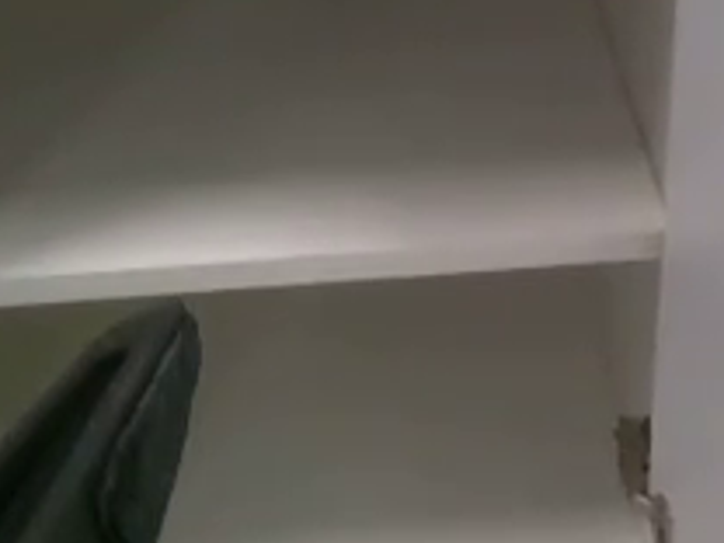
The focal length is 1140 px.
Measure how far point (492,255) and the open cabinet shelf at pixel (290,227) are from each other. I need it in centimeters. 10.4
From where this photo was taken, how far away is the open cabinet shelf at pixel (290,227)? I need it in centimeters. 59.3
Need to know if point (408,231) is further from the camera than point (558,297). no
Find the distance between point (527,221) and the camera. I need it in centimeters. 57.3
How much more depth does point (457,15) have than point (631,186)? I need it in centimeters. 19.6
Would you say point (492,255) sits under 100 centimeters away from the camera? yes
Estimate the real-world distance between point (457,15) and point (558,297). I need it in centimeters. 25.2
